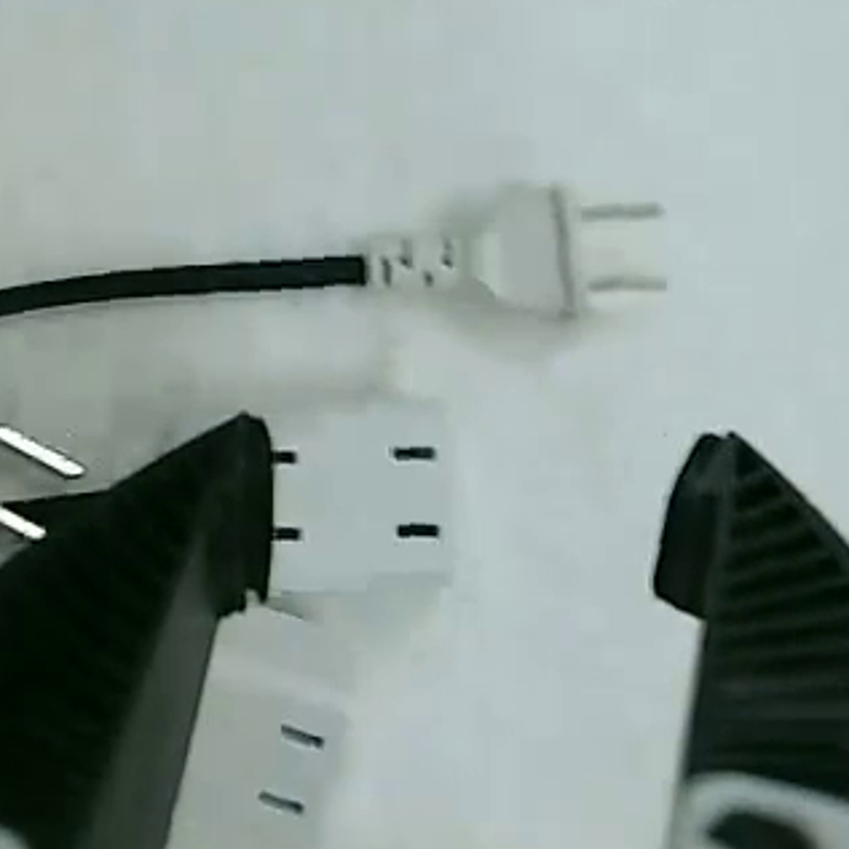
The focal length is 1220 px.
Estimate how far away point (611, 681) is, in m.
0.21
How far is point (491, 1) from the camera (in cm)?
23.3
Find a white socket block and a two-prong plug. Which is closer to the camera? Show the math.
White socket block: pixel (365, 504), depth ≈ 19.4 cm
Two-prong plug: pixel (539, 253), depth ≈ 21.4 cm
Compare the depths: 19.4 < 21.4
Closer to the camera: white socket block
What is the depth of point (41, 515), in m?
0.21
